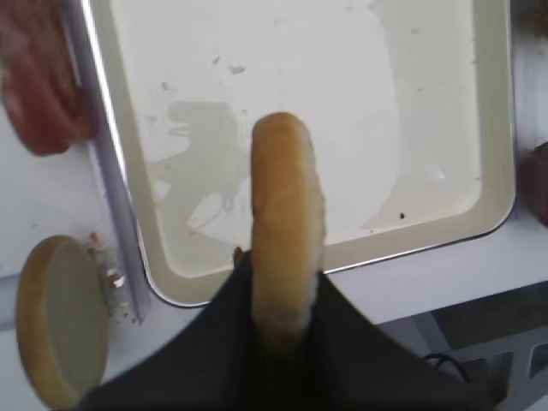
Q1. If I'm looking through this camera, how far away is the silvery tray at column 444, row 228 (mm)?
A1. 303

